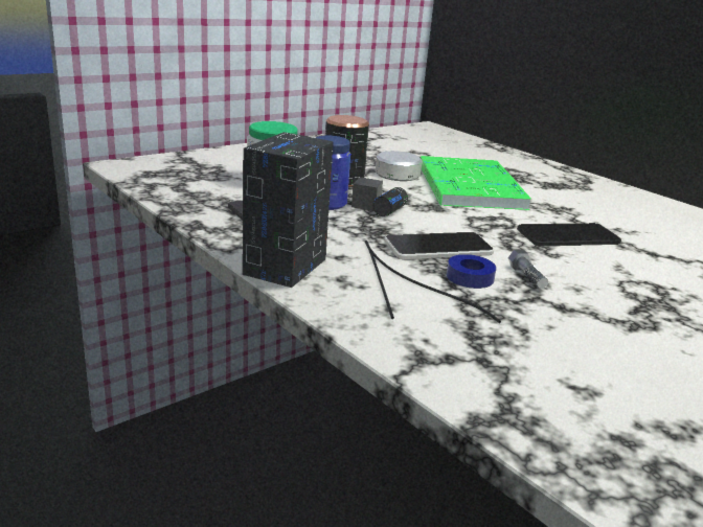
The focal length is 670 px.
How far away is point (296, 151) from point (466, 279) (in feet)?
0.86

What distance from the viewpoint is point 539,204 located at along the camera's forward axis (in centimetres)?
115.7

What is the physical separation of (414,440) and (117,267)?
2.408 feet

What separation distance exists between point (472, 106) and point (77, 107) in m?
0.86

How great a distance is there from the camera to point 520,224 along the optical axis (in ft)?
3.40

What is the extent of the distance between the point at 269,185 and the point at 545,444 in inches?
15.94

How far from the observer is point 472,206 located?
1.12m

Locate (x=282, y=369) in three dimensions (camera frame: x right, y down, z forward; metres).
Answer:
(-0.174, 0.270, 1.713)

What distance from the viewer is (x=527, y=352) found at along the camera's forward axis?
27.78 inches

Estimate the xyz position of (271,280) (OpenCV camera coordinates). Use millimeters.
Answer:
(-96, 21, 810)

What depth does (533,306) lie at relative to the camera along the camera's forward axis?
80.3cm

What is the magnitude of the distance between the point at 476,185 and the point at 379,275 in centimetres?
39.7

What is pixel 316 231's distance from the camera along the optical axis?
2.726 ft

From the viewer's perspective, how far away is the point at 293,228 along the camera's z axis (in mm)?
770

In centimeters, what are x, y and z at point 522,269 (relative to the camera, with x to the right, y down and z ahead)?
(22.5, 0.8, 87.4)

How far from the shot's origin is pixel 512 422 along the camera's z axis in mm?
595

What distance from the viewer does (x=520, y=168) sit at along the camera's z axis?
1.35 metres

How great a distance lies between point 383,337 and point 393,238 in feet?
0.84
